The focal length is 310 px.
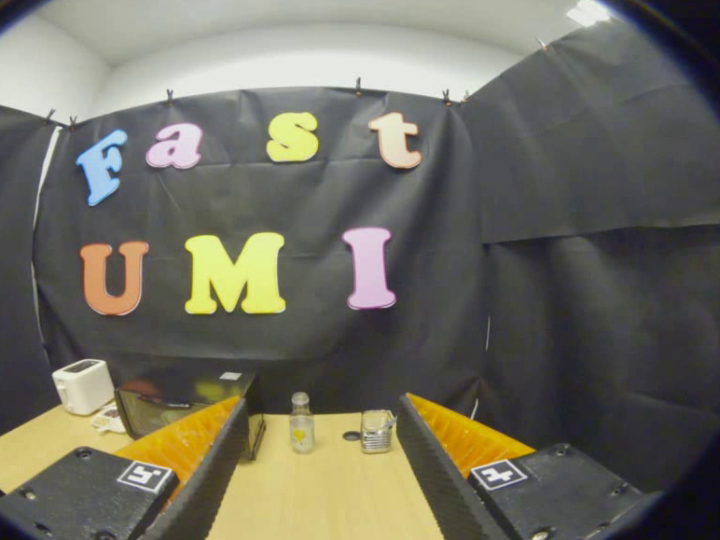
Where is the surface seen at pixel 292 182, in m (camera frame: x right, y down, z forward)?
(-0.236, -0.365, 1.022)

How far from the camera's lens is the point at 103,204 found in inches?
32.55

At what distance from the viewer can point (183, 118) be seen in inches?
37.06

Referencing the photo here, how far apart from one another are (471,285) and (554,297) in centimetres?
38.1

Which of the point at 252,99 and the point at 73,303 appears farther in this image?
the point at 252,99

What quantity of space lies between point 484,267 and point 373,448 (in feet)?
2.69

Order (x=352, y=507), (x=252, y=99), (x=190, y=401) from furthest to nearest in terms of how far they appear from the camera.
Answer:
1. (x=252, y=99)
2. (x=190, y=401)
3. (x=352, y=507)

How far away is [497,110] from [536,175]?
0.39 meters

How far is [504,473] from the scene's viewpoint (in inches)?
2.51

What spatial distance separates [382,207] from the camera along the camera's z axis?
1.06m

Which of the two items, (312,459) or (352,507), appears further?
(312,459)

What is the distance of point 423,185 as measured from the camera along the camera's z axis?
1079 mm

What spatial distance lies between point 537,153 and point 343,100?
2.712 feet

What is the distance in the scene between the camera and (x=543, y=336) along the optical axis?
29.34 inches

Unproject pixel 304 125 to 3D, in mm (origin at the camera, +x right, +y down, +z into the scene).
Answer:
(-201, -670, 1064)

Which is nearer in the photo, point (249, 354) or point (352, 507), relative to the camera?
point (352, 507)

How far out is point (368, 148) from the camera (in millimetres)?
1091

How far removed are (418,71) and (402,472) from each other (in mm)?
1823

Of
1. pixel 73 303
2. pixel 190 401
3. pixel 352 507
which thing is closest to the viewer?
pixel 352 507

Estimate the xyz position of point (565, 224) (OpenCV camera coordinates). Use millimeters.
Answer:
(574, -150, 668)

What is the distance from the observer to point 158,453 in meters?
0.07

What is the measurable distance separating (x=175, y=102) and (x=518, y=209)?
1441mm

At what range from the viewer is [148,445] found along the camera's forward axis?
7.3cm
